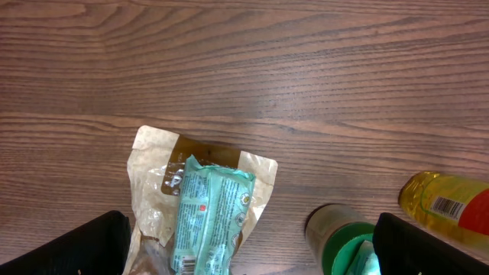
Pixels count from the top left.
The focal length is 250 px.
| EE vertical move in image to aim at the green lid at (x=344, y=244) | down |
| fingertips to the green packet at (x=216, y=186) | 148 millimeters |
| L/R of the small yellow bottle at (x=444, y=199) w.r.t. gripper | right |
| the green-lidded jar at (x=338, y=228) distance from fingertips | 154 millimeters |
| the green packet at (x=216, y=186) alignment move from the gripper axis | left 27 millimeters, down 76 millimeters |
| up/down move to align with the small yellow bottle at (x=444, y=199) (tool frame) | down 75 millimeters |
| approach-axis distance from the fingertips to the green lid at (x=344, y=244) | 67 millimeters |
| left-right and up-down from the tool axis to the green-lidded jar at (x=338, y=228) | right 83 millimeters, down 94 millimeters |
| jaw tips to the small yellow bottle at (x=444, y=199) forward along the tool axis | 104 millimeters |
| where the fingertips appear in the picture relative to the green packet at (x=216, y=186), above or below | below |
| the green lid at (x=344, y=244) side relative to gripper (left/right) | right |
